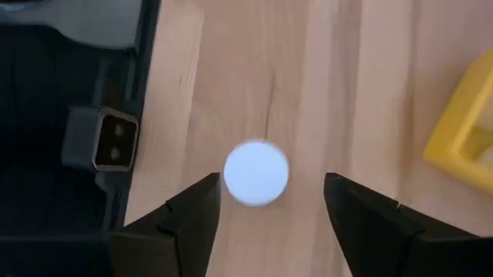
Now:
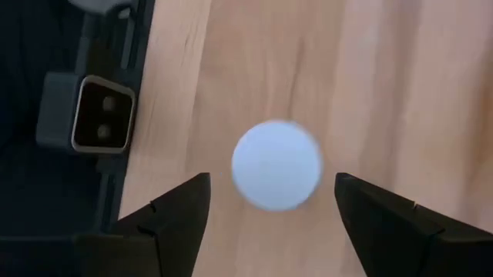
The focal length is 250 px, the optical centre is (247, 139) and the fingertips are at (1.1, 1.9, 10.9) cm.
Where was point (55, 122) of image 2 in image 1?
[79, 146]
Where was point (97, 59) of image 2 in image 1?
[112, 96]
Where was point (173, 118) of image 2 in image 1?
[170, 141]
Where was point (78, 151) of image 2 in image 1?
[96, 169]
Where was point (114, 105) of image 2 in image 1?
[122, 131]
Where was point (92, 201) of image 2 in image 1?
[97, 212]
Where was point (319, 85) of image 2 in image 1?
[287, 110]
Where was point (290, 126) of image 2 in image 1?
[266, 145]
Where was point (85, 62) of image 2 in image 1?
[100, 98]
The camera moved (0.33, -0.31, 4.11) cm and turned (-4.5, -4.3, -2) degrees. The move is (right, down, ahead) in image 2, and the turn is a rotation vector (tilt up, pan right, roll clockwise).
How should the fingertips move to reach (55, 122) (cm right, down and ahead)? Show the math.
Same point in image 1: (79, 146)
Lens distortion: small
Corrected for the turn = (79, 146) rotated by (4.5, 4.3, 2) degrees = (105, 121)
Parallax in x = 105 - 55 = 50 px
Pixels from centre = 105 - 247 = -142 px
Depth = (focal length * move right - pixels from centre * move ahead) / parallax = (250 * 0.33 - (-142) * 4.11) / 50 = (82.5 - (-583.62)) / 50 = 666.12 / 50 = 13.3 cm
Right of the camera ~ -10.4 cm
Down from the camera ~ -0.9 cm
From the fingertips = (right, down, depth) - fingertips = (-10.4, -0.9, 13.3) - (1.1, 1.9, 10.9) = (-11.5, -2.8, 2.4) cm
Between the fingers? no
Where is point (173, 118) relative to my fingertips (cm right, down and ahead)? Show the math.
Same point in image 1: (170, 141)
Lens distortion: small
Corrected for the turn = (170, 141) rotated by (4.5, 4.3, 2) degrees = (190, 119)
Parallax in x = 190 - 173 = 17 px
Pixels from centre = 190 - 247 = -57 px
Depth = (focal length * move right - pixels from centre * move ahead) / parallax = (250 * 0.33 - (-57) * 4.11) / 17 = (82.5 - (-234.27)) / 17 = 316.77 / 17 = 18.6 cm
Right of the camera = (x - centre x) * depth / focal length = (173 - 247) * 18.6 / 250 = -5.5 cm
Down from the camera = (y - centre y) * depth / focal length = (118 - 139) * 18.6 / 250 = -1.6 cm
From the fingertips = (right, down, depth) - fingertips = (-5.5, -1.6, 18.6) - (1.1, 1.9, 10.9) = (-6.6, -3.5, 7.7) cm
Between the fingers? no
